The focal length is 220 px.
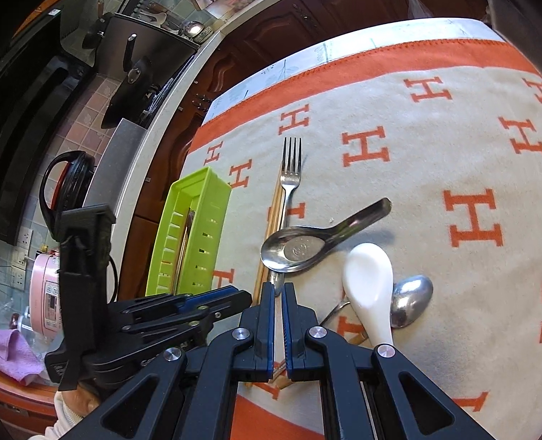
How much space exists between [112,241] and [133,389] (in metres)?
0.460

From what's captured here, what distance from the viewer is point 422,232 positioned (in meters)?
0.136

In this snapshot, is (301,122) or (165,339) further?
(301,122)

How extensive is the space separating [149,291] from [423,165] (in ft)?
1.250

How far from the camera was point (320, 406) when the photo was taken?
5.15 inches

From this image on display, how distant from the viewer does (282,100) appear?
0.305m

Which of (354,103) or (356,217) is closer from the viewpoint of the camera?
(356,217)

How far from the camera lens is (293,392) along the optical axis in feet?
0.491

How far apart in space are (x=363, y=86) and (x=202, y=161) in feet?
1.003

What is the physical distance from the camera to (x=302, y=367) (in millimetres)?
60

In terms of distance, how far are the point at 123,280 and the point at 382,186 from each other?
1.722 feet

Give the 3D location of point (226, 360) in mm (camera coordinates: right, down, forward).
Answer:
(-15, 45, 60)

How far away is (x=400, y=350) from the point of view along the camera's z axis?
115 millimetres

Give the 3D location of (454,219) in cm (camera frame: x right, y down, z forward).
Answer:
(13.5, -0.4, 12.1)

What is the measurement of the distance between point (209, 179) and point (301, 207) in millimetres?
127

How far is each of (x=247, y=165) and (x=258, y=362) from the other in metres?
0.267

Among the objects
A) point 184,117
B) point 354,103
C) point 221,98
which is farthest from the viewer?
point 184,117

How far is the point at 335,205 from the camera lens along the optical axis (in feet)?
0.630

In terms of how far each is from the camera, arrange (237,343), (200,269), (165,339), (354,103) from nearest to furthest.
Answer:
(237,343) → (165,339) → (354,103) → (200,269)

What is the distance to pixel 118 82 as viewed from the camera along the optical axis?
78.7 centimetres

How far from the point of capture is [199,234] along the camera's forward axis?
254mm

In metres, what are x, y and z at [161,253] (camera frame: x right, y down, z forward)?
(-0.173, 0.051, 0.317)

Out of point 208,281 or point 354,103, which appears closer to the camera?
point 354,103
